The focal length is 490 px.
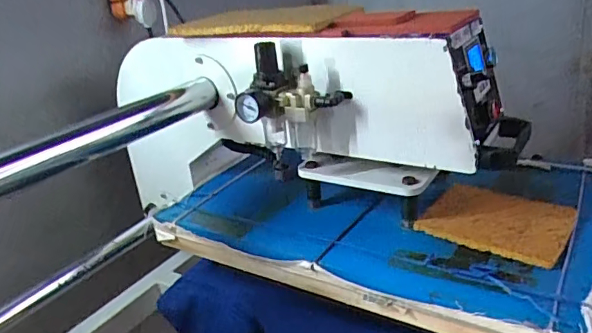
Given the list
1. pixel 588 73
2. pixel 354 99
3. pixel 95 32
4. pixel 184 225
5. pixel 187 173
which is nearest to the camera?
pixel 354 99

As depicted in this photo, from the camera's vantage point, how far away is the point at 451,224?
0.644 m

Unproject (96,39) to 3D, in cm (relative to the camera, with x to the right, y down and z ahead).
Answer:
(-43.8, -27.8, 107.0)

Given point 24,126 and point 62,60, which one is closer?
point 62,60

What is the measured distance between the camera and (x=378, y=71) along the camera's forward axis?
0.596 meters

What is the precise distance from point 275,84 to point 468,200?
324 mm

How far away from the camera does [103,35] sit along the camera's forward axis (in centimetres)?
105.3

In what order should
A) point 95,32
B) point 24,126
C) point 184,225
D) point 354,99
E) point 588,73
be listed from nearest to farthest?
point 354,99 < point 184,225 < point 95,32 < point 24,126 < point 588,73

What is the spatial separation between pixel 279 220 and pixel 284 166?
0.421 feet

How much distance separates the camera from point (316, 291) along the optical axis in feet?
2.101

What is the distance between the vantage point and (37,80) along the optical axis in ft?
3.950

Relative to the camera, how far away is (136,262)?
3.479 ft

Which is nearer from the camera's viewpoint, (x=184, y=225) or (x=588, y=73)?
(x=184, y=225)

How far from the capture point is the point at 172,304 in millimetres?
834

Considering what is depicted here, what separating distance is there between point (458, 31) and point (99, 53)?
2.704 ft

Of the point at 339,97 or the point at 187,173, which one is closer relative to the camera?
the point at 339,97

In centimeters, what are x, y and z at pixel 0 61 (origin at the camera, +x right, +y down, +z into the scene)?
(-72.5, -25.8, 119.8)

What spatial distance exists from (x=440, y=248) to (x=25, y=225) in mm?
796

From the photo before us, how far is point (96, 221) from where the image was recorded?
3.302ft

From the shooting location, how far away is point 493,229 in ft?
2.051

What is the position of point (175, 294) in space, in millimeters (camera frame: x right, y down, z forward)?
(-204, 219, 832)

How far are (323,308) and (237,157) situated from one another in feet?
1.155

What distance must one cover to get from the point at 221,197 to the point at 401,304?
384mm
